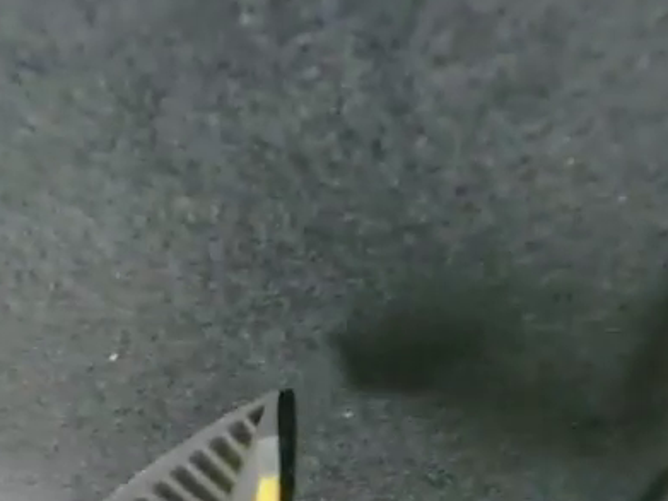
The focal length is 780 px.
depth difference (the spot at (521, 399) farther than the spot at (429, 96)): 3.2 cm
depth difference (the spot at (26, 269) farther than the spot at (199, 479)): 2.7 cm
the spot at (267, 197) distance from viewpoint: 10.9 cm
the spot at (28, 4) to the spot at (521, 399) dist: 9.2 cm
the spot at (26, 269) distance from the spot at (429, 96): 7.4 cm
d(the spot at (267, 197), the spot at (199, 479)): 3.9 cm
